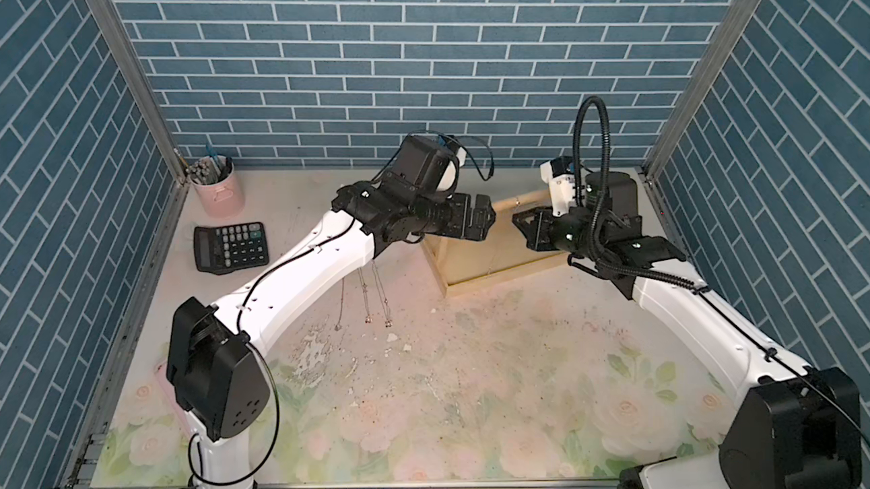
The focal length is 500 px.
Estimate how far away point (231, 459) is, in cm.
58.1
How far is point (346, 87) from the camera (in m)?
1.086
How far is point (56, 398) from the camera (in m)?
0.825
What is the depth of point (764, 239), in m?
0.900
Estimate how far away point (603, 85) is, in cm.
108.1
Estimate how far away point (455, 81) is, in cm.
107.1
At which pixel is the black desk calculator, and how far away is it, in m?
(227, 248), 1.052 m
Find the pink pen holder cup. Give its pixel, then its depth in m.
(225, 199), 1.076 m
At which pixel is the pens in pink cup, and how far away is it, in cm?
(206, 170), 98.9 cm
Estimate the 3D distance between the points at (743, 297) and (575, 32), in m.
0.611
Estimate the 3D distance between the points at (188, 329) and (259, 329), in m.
0.066
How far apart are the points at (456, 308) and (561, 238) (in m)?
0.324
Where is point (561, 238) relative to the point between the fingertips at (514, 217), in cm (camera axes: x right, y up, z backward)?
4.2, -2.9, 11.5
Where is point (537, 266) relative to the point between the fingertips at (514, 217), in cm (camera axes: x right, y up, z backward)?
8.5, -10.1, -16.7
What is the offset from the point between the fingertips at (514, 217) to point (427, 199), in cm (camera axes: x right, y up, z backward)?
-16.0, 2.7, 17.9
